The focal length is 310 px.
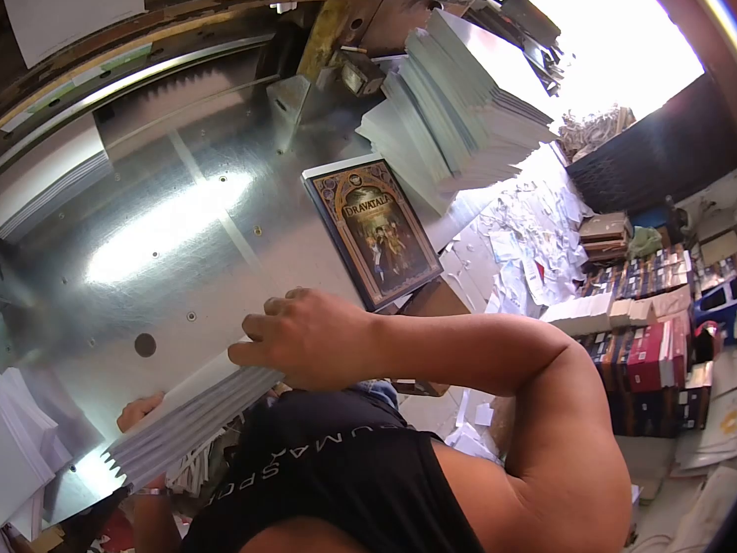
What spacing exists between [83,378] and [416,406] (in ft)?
4.037

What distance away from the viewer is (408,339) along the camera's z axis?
0.880 feet

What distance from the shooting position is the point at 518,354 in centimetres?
25.9

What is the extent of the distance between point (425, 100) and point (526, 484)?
2.182 feet

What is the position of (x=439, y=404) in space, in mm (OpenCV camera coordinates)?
(357, 613, 1370)

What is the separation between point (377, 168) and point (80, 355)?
2.362 feet

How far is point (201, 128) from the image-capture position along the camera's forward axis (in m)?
0.521

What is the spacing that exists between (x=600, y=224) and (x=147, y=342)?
2.903 meters

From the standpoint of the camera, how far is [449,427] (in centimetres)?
140.2

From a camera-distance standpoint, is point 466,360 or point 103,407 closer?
point 466,360

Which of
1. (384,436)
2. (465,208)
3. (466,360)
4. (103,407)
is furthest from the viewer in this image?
(465,208)

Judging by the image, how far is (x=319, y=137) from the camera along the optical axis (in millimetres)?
667

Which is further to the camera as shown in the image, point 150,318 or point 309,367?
point 150,318

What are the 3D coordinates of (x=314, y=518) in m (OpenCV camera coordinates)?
(-0.030, 0.170, 0.164)

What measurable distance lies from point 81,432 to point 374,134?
34.03 inches

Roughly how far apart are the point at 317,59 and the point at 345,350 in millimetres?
584

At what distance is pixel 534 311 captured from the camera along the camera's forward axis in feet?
5.966

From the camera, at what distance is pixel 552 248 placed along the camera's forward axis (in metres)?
2.056

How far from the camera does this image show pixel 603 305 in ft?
4.385

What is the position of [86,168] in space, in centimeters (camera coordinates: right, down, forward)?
(-53.4, -21.4, 37.4)

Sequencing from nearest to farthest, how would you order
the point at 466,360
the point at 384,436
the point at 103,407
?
the point at 384,436 → the point at 466,360 → the point at 103,407

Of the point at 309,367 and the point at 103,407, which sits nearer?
the point at 309,367

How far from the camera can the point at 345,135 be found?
0.685 m
